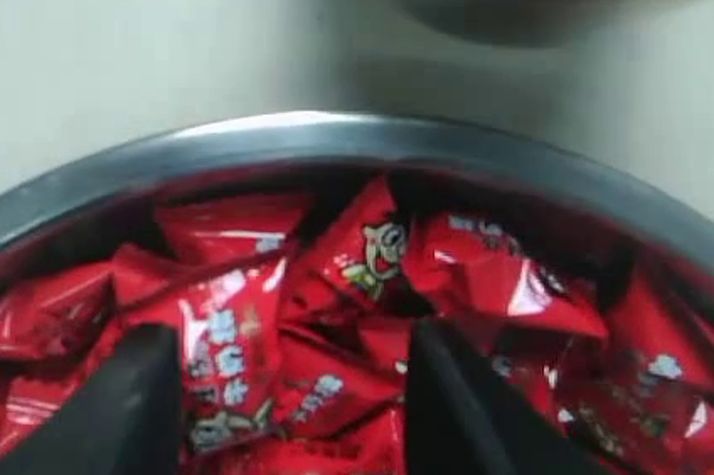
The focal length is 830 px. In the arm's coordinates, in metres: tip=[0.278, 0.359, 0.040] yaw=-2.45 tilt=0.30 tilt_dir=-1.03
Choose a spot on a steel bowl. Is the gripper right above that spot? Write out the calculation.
Steel bowl: pixel (270, 138)
Where the gripper would land: (291, 354)
Gap right in the image ≈ -0.004 m
Gap up in the image ≈ 0.034 m
Image right, in the arm's axes = (cos(yaw), sin(yaw)) = (cos(-2.45), sin(-2.45)) = (-0.770, -0.638)
Image up, in the arm's axes = (-sin(yaw), cos(yaw)) = (0.638, -0.770)
Move = gap right × image right + gap up × image up = -0.004 × (-0.770, -0.638) + 0.034 × (0.638, -0.770) = (0.025, -0.024) m
Goal = tip + move = (0.278, 0.359) + (0.025, -0.024) = (0.303, 0.335) m
Length of the move = √(0.025² + (-0.024)²) = 0.035 m
Lined up (within 0.02 m)? 0.035 ≥ 0.02, so no
